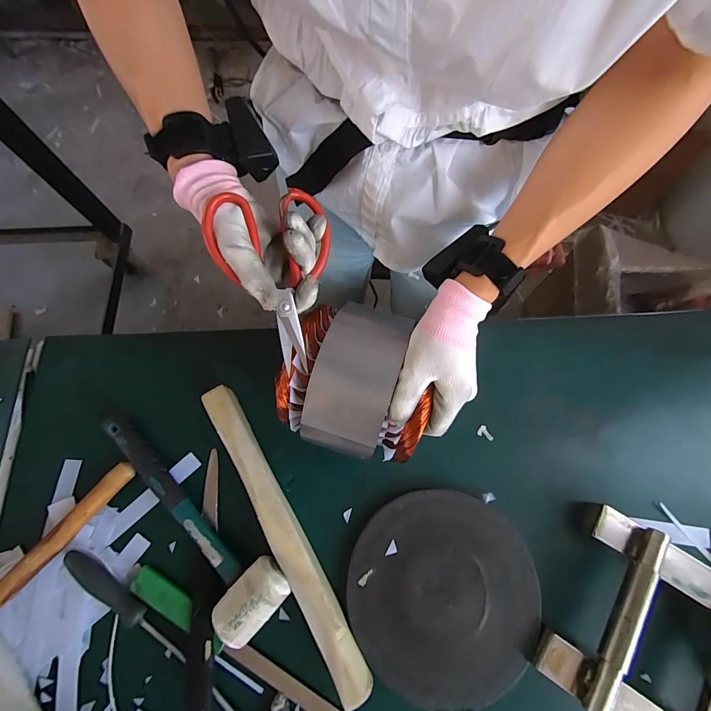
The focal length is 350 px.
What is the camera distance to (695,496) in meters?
0.404

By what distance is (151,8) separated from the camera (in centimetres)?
28.9

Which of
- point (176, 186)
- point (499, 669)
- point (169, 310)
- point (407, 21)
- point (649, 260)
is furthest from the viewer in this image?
point (169, 310)

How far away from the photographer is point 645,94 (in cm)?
23.4

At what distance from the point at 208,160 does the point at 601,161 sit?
31.1 cm

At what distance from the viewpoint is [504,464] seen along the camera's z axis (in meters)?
0.414

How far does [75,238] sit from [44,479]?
1338 mm

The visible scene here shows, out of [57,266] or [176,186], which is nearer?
[176,186]

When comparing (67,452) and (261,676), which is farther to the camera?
(67,452)

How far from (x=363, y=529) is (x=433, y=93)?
0.411 metres

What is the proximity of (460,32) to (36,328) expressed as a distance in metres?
1.597

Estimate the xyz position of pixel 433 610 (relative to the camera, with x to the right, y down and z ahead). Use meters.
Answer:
(0.080, 0.261, 0.362)

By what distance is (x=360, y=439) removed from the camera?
314mm

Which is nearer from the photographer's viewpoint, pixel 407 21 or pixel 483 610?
pixel 407 21

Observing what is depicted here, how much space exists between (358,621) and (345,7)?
487 millimetres

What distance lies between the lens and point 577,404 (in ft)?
1.439

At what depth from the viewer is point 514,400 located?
0.440 meters

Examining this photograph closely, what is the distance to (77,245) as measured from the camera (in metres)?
1.370

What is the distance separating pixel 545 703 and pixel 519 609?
81mm

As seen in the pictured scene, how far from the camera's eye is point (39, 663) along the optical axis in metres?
0.352

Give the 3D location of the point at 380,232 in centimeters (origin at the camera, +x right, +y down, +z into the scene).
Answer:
(2.6, -13.0, 37.3)

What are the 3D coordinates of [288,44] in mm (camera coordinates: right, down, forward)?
(-54, -251, 285)

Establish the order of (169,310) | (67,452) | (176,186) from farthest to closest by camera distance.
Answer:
(169,310), (67,452), (176,186)
